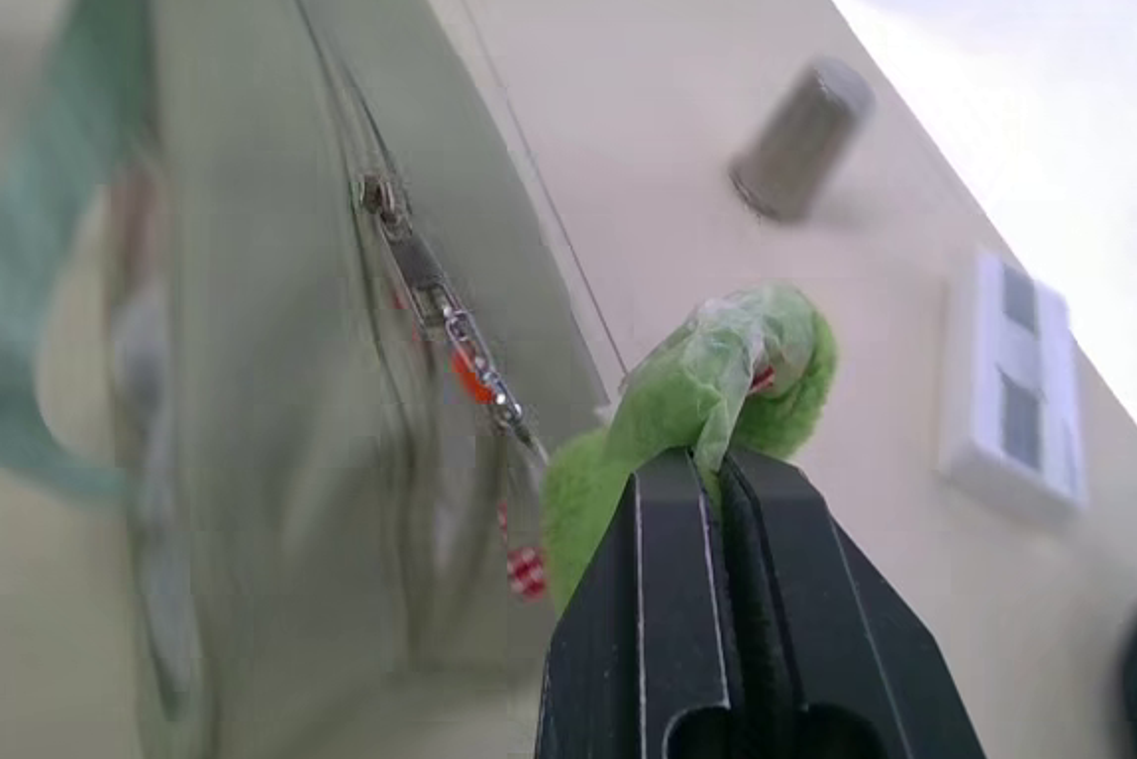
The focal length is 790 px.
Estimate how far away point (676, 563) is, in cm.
6.7
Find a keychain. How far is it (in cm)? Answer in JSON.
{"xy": [704, 385], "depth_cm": 9.4}
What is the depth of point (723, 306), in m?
0.10
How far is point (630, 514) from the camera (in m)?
0.07
